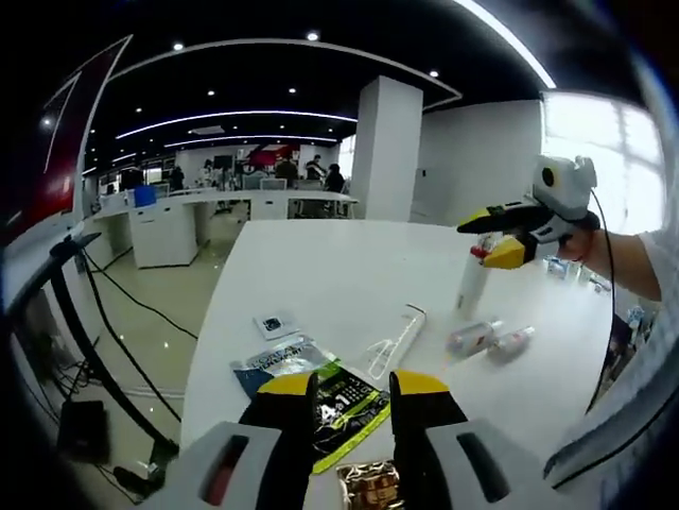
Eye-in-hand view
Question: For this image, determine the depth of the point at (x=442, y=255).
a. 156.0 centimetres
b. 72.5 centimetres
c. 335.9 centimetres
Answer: b.

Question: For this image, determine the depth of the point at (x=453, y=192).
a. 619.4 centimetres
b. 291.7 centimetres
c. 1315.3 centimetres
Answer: b.

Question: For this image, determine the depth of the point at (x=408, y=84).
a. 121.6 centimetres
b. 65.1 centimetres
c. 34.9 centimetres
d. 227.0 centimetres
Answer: d.

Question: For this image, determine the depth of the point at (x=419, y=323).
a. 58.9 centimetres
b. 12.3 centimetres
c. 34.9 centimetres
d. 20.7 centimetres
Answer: c.

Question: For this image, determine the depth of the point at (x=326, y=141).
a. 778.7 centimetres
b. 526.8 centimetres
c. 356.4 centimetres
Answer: b.

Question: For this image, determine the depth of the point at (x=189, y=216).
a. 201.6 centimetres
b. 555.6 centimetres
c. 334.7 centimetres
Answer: a.

